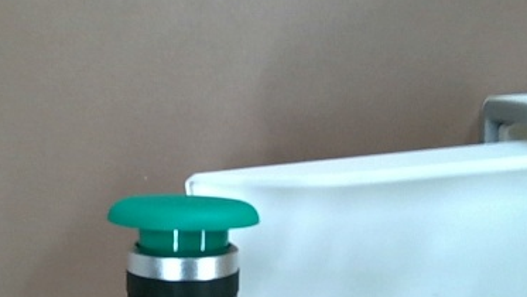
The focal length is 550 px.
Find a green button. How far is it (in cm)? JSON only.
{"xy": [178, 225], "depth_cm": 13.8}
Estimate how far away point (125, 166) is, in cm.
38.6
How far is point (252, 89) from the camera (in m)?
0.363
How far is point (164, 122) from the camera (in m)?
0.375
